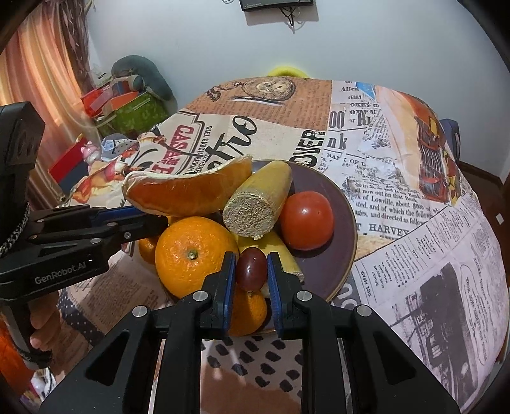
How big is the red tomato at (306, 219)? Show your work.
Actual span ~ 4.7 cm
Edge pixels: (300, 192), (313, 249)
Span in the image = sqrt((313 - 300)**2 + (249 - 192)**2) = 58 px
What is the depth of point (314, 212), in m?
0.143
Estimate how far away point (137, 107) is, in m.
1.124
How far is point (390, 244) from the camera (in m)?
0.152
